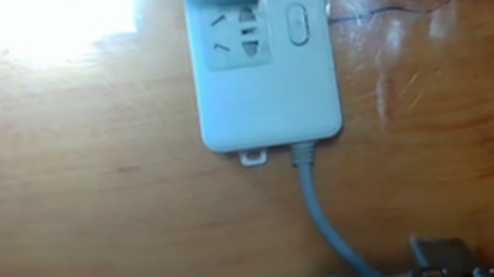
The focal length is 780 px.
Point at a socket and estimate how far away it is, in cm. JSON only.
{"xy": [258, 23], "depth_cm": 39.1}
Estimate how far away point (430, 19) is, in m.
0.417
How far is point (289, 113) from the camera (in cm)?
39.2
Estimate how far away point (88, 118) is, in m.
0.419
